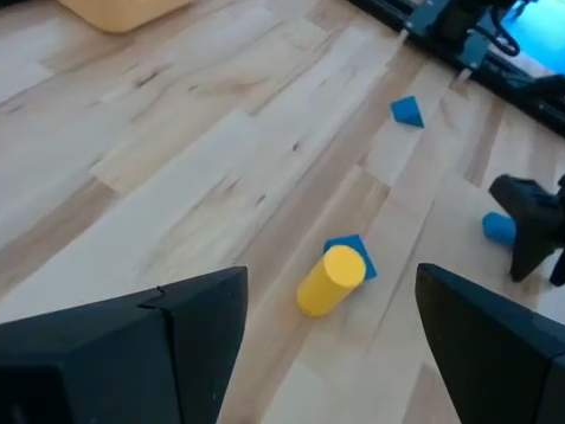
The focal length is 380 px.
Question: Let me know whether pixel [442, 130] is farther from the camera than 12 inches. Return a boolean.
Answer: True

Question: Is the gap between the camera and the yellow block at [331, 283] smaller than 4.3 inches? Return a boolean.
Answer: False

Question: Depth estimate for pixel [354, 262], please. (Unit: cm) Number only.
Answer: 25.5

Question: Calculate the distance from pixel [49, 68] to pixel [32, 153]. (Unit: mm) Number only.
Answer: 99

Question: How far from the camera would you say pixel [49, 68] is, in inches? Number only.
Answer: 13.7

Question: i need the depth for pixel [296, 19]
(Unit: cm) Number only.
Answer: 51.3

